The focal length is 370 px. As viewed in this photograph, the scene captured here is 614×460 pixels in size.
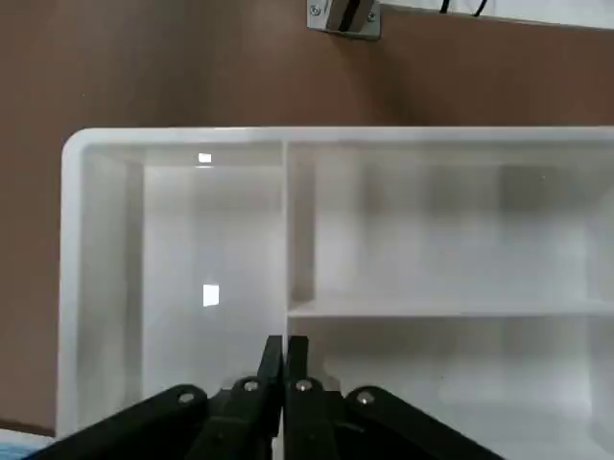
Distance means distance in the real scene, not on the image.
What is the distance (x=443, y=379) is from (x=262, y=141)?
13.7 cm

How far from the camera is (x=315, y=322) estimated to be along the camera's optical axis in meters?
0.176

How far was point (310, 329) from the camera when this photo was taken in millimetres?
176

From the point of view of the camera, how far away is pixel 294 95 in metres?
0.382

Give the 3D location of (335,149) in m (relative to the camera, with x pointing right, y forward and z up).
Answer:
(0.011, 0.161, 0.037)

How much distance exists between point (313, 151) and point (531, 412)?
0.522 feet

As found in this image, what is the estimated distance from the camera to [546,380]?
6.88 inches

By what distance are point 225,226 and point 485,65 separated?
388 millimetres

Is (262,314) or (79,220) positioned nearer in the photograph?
(79,220)

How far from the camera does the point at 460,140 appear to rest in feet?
0.500

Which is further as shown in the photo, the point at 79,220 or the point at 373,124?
the point at 373,124

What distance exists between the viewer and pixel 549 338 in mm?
175

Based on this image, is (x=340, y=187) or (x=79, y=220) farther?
(x=340, y=187)

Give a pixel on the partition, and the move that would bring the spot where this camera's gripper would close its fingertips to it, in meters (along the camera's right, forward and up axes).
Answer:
(182,277), offset (-0.051, 0.019, 0.031)

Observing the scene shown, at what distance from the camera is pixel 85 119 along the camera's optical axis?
0.351 metres

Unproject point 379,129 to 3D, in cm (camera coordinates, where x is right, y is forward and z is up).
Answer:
(2.9, 15.2, 4.3)

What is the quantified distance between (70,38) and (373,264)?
1.231 feet

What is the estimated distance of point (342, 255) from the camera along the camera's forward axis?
177mm
